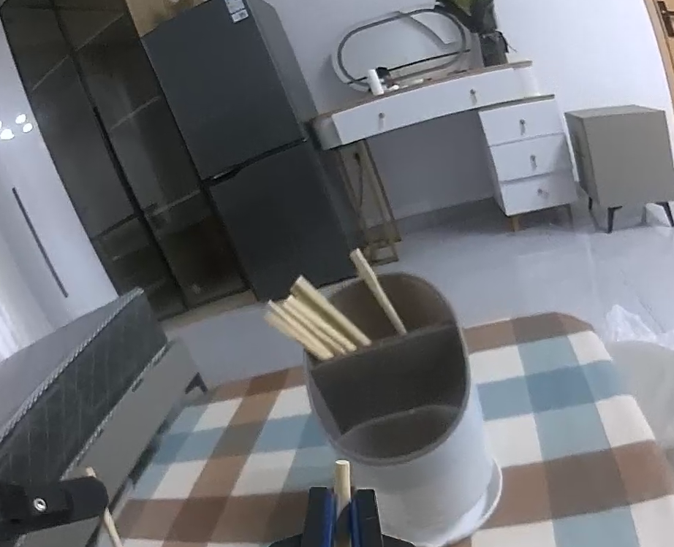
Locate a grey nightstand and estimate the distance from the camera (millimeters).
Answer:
(620,156), 1423 millimeters

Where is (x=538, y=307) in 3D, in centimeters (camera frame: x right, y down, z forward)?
(58.6, 7.8, 122.9)

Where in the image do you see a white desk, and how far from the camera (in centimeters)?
[429, 103], 168.4 centimeters

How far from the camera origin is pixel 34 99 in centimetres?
193.4

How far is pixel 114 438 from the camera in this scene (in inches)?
36.58

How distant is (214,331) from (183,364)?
2.404 feet

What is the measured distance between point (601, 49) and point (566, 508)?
2.346 metres

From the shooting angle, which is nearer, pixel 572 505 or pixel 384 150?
pixel 572 505

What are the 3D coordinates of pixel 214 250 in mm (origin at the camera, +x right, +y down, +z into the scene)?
(-583, -124, 2126)

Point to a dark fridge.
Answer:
[251, 148]

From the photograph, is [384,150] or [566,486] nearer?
[566,486]

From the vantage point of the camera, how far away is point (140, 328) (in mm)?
1188

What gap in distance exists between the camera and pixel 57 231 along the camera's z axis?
2.222 meters

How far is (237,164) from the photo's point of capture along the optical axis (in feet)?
6.014

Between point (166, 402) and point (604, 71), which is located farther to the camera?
point (604, 71)

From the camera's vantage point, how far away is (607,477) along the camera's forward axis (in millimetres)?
278

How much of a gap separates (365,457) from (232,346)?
5.187 ft

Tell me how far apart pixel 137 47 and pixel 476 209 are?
6.024 feet

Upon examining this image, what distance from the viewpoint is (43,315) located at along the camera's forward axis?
8.040 feet

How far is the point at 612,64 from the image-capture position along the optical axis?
1.811 metres
